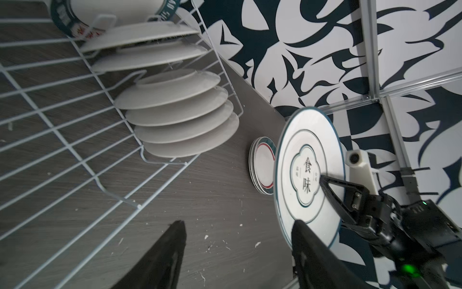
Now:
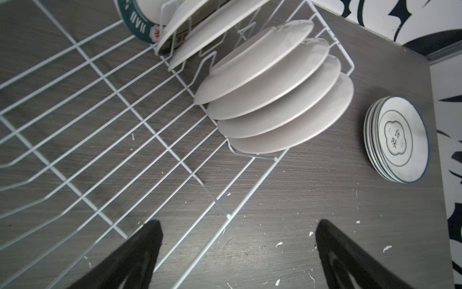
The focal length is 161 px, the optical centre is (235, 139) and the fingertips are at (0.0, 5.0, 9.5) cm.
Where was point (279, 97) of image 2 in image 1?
[192, 118]
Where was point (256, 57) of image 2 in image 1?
[181, 88]
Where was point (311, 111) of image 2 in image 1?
[213, 132]
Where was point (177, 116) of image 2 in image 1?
[86, 115]
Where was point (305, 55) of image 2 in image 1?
[214, 96]
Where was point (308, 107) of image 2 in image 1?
[211, 129]
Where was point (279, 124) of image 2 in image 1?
[190, 136]
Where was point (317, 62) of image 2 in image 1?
[220, 102]
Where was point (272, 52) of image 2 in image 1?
[193, 87]
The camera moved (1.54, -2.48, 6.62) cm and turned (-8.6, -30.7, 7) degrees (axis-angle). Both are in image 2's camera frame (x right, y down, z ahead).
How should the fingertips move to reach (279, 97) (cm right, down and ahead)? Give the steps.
Match in image 1: (192, 118)
Lens distortion: small
With the camera's turn undone = (192, 118) rotated by (8.6, 30.7, -7) degrees = (276, 92)
Disparity in y = 92 − 97 = -5 px, too small to triangulate
Depth ≈ 15.9 cm
Right of the camera ≈ 4.3 cm
Down from the camera ≈ -3.8 cm
From the fingertips = (right, down, depth) − fingertips = (4.3, -3.8, 15.9) − (0.0, 5.0, 9.5) = (4.3, -8.8, 6.4) cm
Between the fingers? no
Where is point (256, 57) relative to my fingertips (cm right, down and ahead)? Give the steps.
Match in image 1: (181, 88)
Lens distortion: small
With the camera's turn undone = (181, 88) rotated by (8.6, 30.7, -7) degrees = (262, 64)
Disparity in y = 64 − 57 = 7 px, too small to triangulate
Depth ≈ 16.7 cm
Right of the camera ≈ 2.1 cm
Down from the camera ≈ -7.9 cm
From the fingertips = (right, down, depth) − fingertips = (2.1, -7.9, 16.7) − (0.0, 5.0, 9.5) = (2.1, -12.9, 7.2) cm
Between the fingers? no
